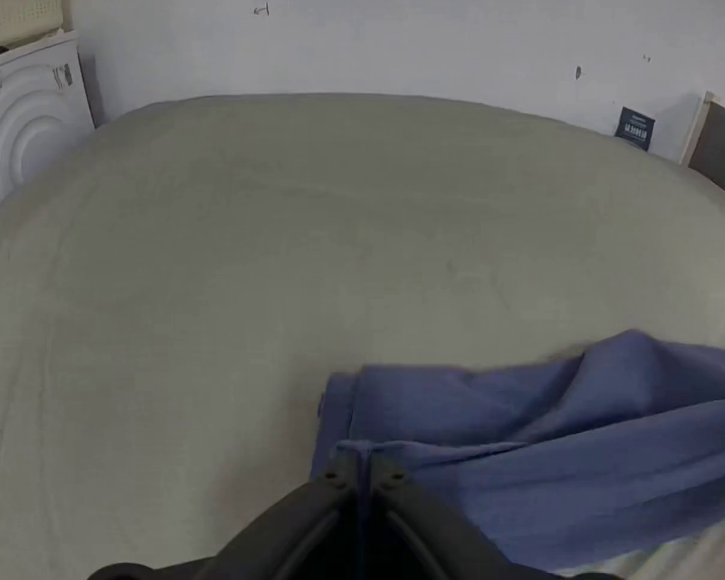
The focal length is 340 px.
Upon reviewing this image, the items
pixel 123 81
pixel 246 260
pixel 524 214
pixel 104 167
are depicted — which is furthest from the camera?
pixel 123 81

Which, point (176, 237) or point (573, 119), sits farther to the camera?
point (573, 119)

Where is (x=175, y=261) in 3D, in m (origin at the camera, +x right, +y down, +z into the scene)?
(-0.166, -0.028, 0.273)

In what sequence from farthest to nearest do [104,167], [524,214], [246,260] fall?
[104,167] > [524,214] > [246,260]

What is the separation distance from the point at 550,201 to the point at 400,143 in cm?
24.1

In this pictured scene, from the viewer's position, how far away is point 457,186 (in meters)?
0.385

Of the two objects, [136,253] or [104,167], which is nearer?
[136,253]

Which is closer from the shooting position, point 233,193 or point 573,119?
point 233,193

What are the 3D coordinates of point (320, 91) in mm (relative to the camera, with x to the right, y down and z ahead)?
(-126, -601, 915)

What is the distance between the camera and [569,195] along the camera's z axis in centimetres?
40.5

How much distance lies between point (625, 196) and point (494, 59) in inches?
25.80

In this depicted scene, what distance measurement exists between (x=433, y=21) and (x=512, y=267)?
89.6 cm

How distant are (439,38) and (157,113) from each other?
32.21 inches

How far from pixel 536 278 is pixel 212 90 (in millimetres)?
1083

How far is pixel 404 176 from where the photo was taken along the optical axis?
393 mm

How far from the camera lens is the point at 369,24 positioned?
0.780 m

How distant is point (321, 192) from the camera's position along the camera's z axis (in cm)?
35.7

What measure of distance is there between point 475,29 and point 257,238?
95.1cm

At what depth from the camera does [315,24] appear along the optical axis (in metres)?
0.778

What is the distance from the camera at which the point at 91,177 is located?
1.454 ft

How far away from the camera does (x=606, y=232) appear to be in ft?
1.112

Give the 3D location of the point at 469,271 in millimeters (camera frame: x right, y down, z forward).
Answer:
(87, -16, 267)

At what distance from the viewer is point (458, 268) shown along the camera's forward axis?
0.885 feet
